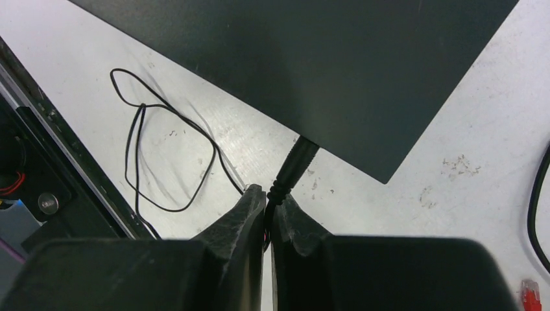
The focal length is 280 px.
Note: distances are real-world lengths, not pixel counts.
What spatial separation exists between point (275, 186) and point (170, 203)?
0.270 metres

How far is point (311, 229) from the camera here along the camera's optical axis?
8.7 cm

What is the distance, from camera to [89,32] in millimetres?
335

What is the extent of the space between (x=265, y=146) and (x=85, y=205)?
25.4cm

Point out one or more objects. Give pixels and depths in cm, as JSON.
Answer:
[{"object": "black barrel plug", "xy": [296, 161], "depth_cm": 11.4}, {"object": "switch", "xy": [312, 65], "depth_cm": 8.4}]

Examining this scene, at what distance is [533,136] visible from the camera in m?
0.284

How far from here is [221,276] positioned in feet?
0.155

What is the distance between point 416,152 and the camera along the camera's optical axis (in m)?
0.303

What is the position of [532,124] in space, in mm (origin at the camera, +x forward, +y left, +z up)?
(282, -264, 31)

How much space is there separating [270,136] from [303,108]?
233 millimetres

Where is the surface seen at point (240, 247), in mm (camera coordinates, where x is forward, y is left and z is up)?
(71, 8, -23)

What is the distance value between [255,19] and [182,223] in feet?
1.059

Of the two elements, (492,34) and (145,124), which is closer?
(492,34)

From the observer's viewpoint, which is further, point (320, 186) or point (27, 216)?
point (27, 216)

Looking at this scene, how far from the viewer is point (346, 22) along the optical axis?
8.0cm

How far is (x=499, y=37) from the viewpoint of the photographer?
10.82 inches

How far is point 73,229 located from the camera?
37.5 cm
